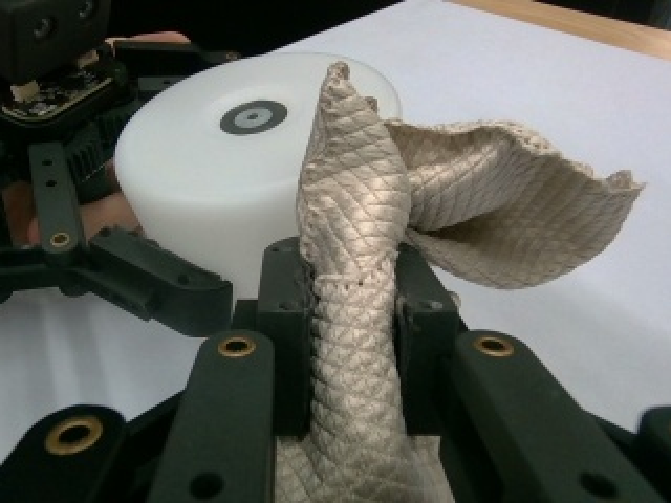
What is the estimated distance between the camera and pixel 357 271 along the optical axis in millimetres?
86

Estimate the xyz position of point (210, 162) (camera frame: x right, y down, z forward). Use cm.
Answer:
(-3.8, -2.7, 13.5)

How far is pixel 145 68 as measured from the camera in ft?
0.67

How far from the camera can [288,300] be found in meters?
0.08

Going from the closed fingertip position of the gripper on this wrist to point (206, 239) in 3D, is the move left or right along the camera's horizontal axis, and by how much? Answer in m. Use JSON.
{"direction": "left", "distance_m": 0.039}

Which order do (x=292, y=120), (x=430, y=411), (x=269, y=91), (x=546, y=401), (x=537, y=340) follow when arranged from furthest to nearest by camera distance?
1. (x=537, y=340)
2. (x=269, y=91)
3. (x=292, y=120)
4. (x=430, y=411)
5. (x=546, y=401)

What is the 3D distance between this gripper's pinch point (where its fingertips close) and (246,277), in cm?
4.0

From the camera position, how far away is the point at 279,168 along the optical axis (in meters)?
0.11

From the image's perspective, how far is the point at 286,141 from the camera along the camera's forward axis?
12.5 centimetres

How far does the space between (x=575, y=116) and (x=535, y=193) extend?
26.4cm

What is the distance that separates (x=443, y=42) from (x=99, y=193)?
1.168 ft

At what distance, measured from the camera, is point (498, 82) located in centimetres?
36.5

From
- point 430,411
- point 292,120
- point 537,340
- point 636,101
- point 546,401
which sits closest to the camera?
point 546,401

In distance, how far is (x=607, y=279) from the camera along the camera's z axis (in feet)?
0.73

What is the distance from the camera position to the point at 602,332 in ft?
0.67

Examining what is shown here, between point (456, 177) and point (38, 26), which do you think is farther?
point (38, 26)

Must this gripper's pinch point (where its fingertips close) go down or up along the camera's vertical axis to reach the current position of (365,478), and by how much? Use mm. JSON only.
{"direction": "down", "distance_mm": 30}

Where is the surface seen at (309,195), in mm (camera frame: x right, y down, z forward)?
(-5, -11, 91)

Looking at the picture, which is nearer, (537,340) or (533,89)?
(537,340)

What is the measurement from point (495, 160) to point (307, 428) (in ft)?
0.21

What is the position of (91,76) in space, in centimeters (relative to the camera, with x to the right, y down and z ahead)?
(-10.3, -7.4, 18.4)

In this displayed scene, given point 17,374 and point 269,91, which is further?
point 17,374

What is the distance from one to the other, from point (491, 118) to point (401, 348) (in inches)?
11.40

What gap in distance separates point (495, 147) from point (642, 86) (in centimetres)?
31.8

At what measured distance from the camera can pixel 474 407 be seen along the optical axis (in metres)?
0.07

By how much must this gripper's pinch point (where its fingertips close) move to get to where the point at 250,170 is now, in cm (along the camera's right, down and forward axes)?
(-2.2, -2.7, 0.4)

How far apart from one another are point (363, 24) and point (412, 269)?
46.3 cm
